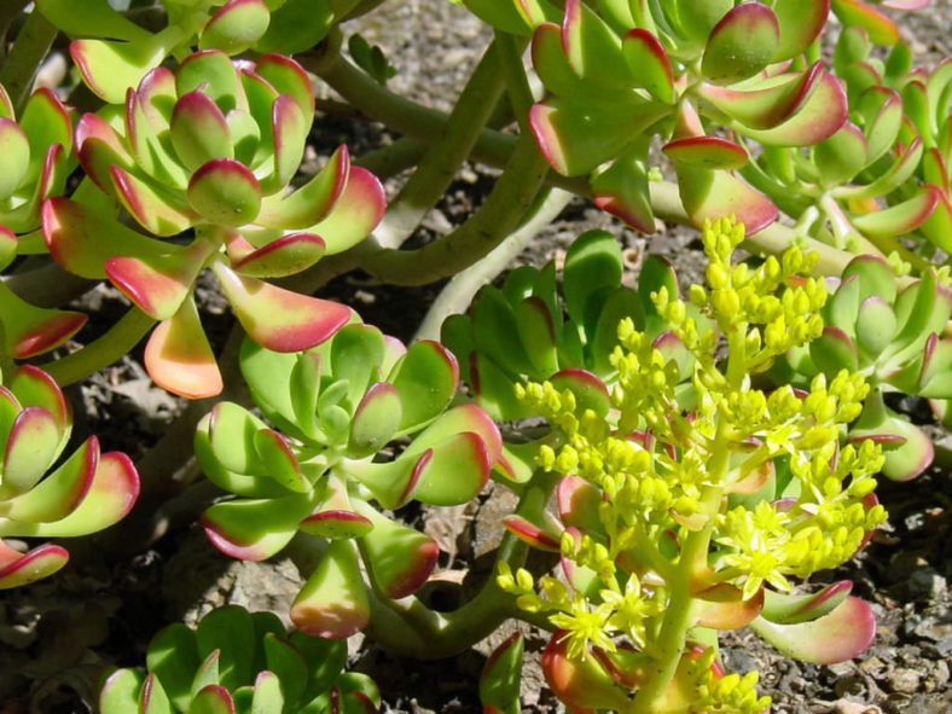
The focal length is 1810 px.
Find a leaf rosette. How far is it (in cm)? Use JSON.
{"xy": [218, 199], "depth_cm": 49.0}
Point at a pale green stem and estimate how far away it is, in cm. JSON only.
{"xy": [446, 152], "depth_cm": 66.0}
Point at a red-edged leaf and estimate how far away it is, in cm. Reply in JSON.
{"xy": [280, 312], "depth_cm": 51.3}
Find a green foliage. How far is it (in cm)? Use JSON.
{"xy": [344, 464], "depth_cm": 55.2}
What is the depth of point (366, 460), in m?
0.558
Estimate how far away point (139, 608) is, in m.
0.702
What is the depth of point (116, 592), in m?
0.708
